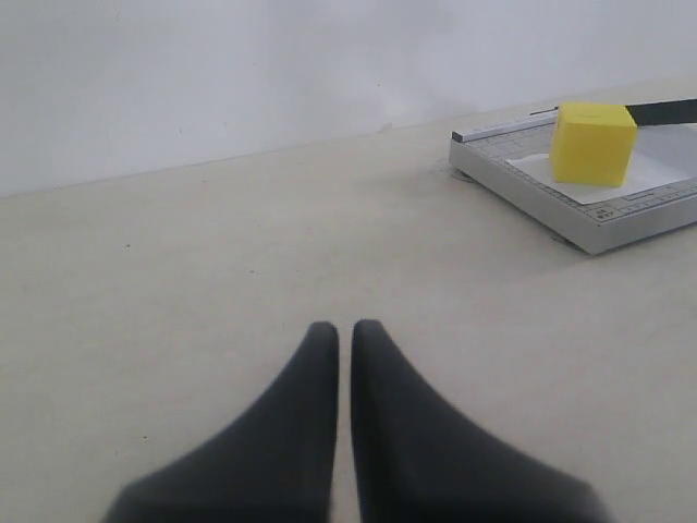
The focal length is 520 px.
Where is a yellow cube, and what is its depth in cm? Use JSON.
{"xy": [594, 141], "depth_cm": 48.4}
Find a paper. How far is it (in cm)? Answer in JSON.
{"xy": [664, 157], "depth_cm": 54.6}
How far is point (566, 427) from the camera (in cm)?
31.9
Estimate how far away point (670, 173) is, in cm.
52.3
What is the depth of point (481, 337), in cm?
38.6
